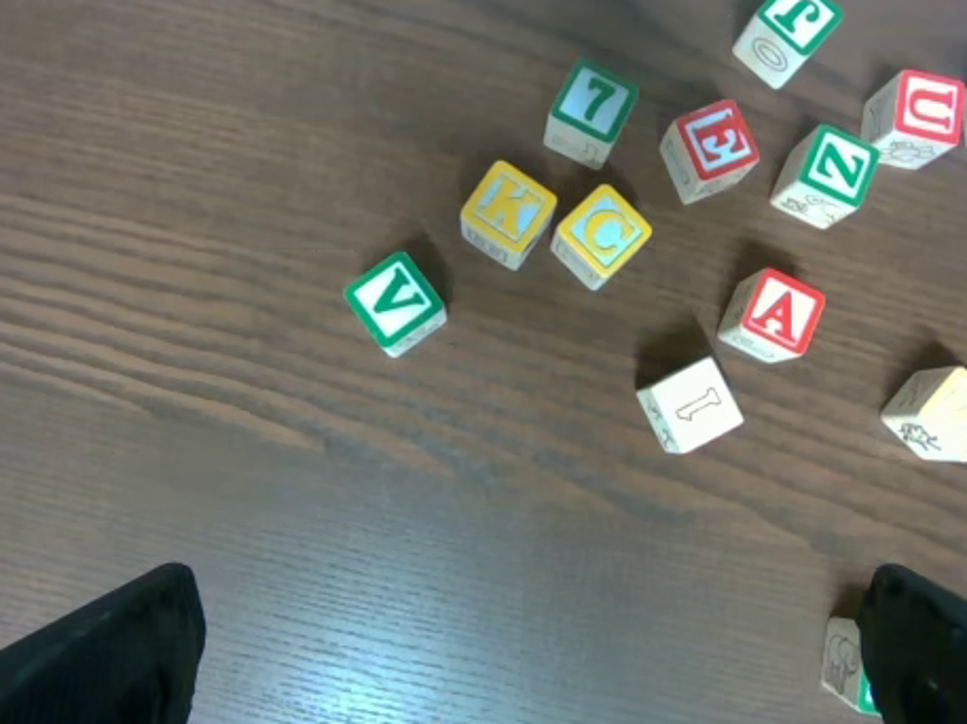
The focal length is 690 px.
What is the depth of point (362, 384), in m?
0.300
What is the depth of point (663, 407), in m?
0.277
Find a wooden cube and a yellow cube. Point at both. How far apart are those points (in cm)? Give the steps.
Wooden cube: at (946, 415), depth ≈ 28.5 cm
Yellow cube: at (601, 233), depth ≈ 28.3 cm
Offset across the image ≈ 16.3 cm
Depth offset = 28.5 - 28.3 = 0.2 cm
Total distance = √(offset across the image² + depth offset²) = √(16.3² + 0.2²) = 16.3 cm
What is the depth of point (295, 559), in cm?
29.0
